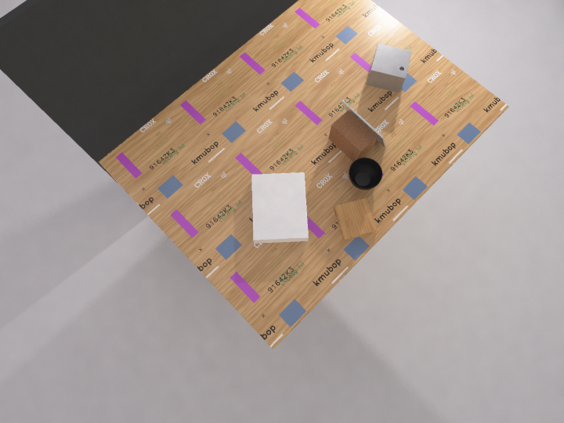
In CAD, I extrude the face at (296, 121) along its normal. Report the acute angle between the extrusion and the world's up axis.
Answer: ~0°
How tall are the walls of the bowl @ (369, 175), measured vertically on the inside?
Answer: ~4.6 centimeters
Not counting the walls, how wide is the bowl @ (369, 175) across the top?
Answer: ~9.0 centimeters
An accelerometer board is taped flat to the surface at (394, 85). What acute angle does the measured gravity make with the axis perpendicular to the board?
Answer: ~90°
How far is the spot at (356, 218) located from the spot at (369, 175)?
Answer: ~14.2 centimeters
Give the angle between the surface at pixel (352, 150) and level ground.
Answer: ~89°
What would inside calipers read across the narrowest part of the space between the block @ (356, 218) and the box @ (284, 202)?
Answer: ~7.7 centimeters
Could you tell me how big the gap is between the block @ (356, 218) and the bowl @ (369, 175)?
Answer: ~2.1 centimeters
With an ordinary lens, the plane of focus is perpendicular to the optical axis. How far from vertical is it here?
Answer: ~73°
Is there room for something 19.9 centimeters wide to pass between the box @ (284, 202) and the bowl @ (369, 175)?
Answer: nope
